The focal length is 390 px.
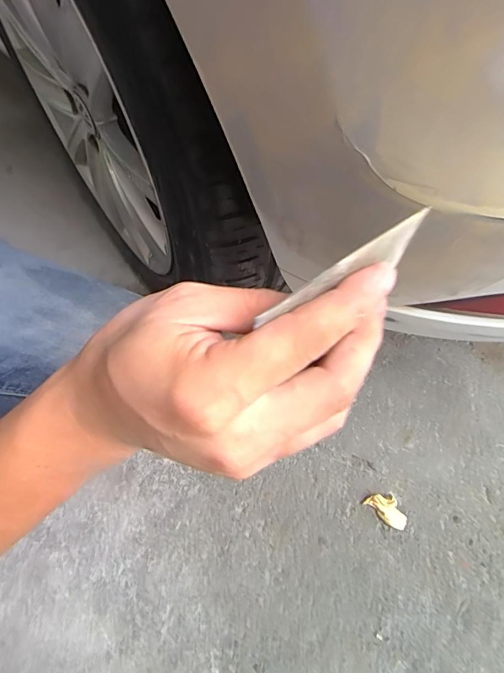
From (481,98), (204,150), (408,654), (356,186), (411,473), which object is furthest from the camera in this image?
(411,473)

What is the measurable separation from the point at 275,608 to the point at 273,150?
450 millimetres

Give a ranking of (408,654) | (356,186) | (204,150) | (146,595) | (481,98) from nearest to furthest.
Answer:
(481,98), (356,186), (204,150), (408,654), (146,595)

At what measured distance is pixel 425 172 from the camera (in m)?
0.15

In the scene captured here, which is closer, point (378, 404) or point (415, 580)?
point (415, 580)

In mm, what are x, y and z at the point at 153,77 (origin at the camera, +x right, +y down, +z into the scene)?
(-62, -164, 244)

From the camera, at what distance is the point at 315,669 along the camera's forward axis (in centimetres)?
38.9

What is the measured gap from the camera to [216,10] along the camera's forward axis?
0.491 ft

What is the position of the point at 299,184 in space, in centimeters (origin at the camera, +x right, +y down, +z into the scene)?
(2.3, -7.4, 18.8)

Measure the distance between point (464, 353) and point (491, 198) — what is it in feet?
1.59

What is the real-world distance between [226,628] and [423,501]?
26.6 centimetres

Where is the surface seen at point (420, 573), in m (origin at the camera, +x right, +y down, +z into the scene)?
(0.187, 0.262, 0.428)

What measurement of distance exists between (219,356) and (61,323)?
250 millimetres

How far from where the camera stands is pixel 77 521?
1.600ft

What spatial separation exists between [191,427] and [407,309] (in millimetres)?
159

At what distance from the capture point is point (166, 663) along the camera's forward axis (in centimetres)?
40.0

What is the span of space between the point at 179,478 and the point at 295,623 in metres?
0.21

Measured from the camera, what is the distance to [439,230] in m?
0.17

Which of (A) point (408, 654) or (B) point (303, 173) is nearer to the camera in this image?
(B) point (303, 173)

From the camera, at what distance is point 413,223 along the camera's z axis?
0.477ft

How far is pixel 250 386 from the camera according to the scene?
13.4 cm

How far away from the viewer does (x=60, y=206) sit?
0.88 metres

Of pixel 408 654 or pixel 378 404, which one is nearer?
pixel 408 654
